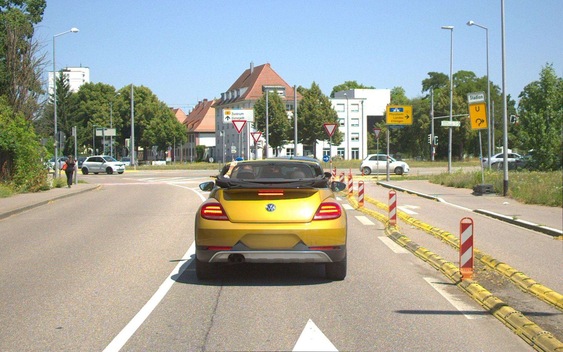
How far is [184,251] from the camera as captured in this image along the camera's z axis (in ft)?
51.4

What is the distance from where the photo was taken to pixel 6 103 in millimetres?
43759

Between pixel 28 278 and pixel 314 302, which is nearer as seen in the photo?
pixel 314 302

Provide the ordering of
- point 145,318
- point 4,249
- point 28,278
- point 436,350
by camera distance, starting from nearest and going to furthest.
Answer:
point 436,350 < point 145,318 < point 28,278 < point 4,249

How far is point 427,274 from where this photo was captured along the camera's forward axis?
41.5ft

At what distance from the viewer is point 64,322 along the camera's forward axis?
9252mm

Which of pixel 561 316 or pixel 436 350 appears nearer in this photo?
pixel 436 350

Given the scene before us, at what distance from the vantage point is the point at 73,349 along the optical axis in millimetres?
8013

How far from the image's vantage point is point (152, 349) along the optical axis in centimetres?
785

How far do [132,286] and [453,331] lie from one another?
456 cm

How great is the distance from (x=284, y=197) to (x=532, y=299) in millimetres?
2907

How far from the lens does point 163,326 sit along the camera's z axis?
892 centimetres

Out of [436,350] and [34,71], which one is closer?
[436,350]

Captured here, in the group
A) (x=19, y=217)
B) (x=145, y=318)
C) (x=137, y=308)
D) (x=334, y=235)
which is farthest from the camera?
(x=19, y=217)

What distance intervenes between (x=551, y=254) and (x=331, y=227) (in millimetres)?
5574

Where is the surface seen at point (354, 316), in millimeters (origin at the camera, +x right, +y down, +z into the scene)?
(698, 1344, 9405)

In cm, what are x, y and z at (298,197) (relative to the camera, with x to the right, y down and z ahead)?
(21, 28, 1124)

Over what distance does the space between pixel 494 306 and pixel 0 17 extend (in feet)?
144

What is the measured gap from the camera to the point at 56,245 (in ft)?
57.9

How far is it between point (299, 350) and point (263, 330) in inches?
33.7

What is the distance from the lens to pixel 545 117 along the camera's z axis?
183 feet

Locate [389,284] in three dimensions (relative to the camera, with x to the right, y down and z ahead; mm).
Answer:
(1287, 1303, 11719)

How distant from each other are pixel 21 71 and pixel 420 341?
145 feet
